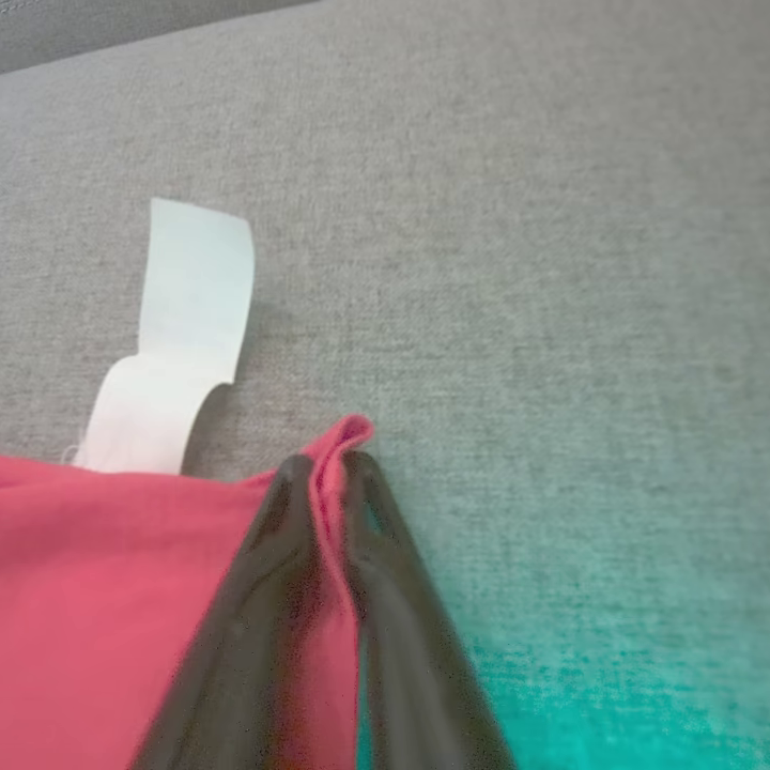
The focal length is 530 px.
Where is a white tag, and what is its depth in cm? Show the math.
Position in the image: (160, 381)
Opposite edges: (138, 336), (237, 366)
Size in pixels = √((237 − 138)² + (366 − 336)²) = 103 px
Real size ≈ 2.3 cm
Distance from the camera = focal length × real size / size in pixels = 530 × 2.3 / 103 = 11.8 cm
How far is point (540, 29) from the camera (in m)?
0.149
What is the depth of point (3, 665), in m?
0.092
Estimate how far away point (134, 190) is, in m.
0.149
